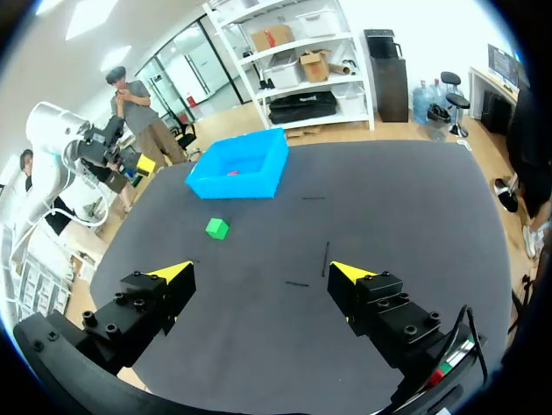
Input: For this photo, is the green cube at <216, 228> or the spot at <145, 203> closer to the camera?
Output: The green cube at <216, 228>.
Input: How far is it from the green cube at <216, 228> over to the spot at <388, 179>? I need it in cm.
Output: 34.8 centimetres.
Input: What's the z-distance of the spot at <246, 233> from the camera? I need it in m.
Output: 0.351 metres.
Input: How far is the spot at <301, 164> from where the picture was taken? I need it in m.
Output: 0.422 metres.
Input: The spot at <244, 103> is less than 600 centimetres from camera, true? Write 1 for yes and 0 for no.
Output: 1
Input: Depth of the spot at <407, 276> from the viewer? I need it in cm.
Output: 19.9 centimetres.
